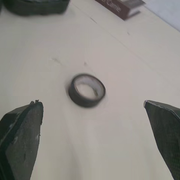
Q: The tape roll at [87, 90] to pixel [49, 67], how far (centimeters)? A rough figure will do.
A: I'd say 7 cm.
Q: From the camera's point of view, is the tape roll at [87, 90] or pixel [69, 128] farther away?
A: The tape roll at [87, 90] is more distant.
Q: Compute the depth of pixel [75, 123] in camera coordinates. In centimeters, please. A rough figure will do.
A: 18 cm, roughly.
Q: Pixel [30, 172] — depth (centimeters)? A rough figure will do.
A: I'd say 7 cm.
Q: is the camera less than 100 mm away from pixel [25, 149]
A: yes
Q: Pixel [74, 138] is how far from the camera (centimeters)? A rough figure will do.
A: Maybe 16 cm.
